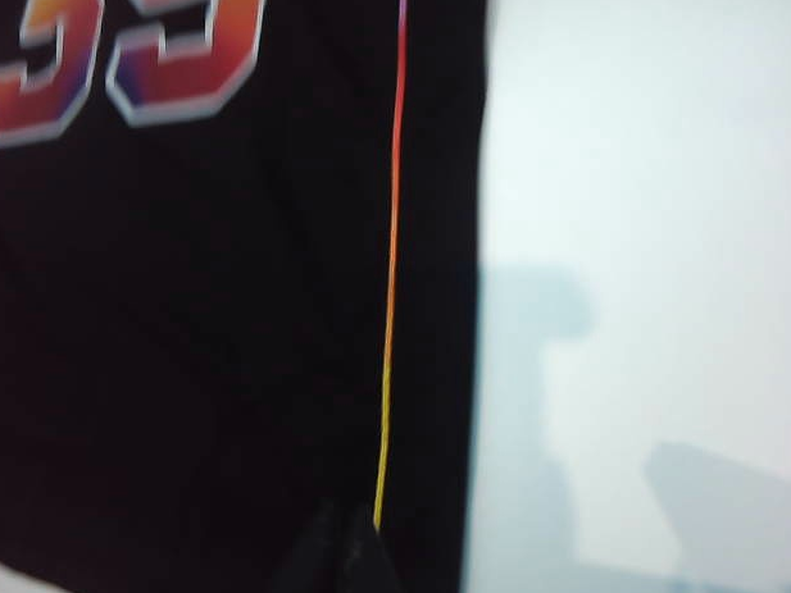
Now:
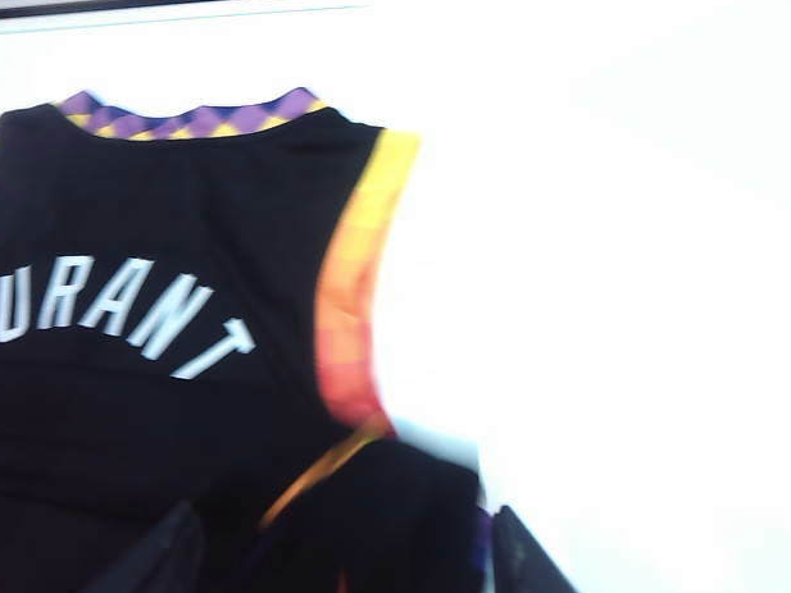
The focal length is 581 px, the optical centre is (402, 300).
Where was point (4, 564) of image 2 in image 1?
[97, 189]
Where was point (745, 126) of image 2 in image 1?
out of view
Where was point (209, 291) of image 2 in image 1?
out of view
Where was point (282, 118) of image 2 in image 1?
out of view
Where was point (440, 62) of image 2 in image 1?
out of view
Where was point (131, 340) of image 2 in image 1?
out of view
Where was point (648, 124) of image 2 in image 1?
out of view
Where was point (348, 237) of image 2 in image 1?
out of view
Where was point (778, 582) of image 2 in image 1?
out of view
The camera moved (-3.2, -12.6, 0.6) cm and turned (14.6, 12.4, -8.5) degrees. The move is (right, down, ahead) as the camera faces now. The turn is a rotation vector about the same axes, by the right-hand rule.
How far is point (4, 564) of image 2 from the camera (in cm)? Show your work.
Match in image 1: (97, 189)
Lens distortion: small
Without the rotation = (97, 189) rotated by (-14.6, -12.4, 8.5) degrees = (-63, 274)
Shift in y = 274 − 564 = -290 px
Pixels from centre = 274 − 300 = -26 px
Depth = (focal length × move down − pixels from centre × move ahead) / shift = (581 × (-12.6) − (-26) × 0.6) / (-290) = (-7320.6 − (-15.6)) / (-290) = -7305 / (-290) = 25.2 cm
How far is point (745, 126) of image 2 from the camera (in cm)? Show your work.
Match in image 1: out of view, so can't triangulate
Depth by eye ≈ 27.0 cm
